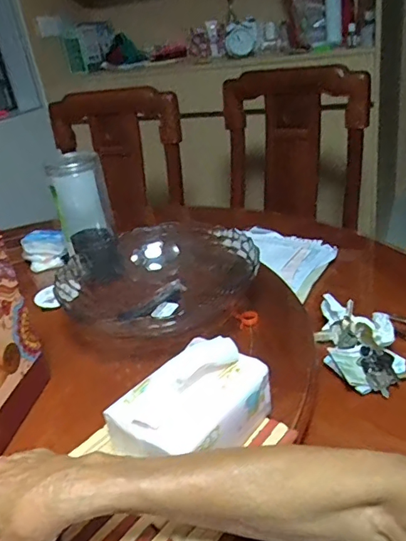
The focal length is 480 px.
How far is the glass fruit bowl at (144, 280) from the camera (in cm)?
71.1
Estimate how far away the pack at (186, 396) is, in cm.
44.3
